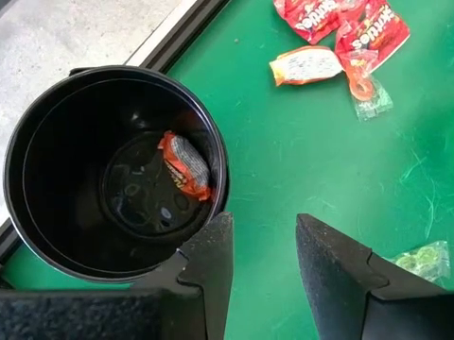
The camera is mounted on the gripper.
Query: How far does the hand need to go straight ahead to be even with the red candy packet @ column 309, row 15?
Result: About 275 millimeters.
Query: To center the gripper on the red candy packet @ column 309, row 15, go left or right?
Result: Right, judging by the image.
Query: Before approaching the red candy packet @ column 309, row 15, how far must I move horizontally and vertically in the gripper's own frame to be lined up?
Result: Shift 67 millimeters to the right and 104 millimeters up.
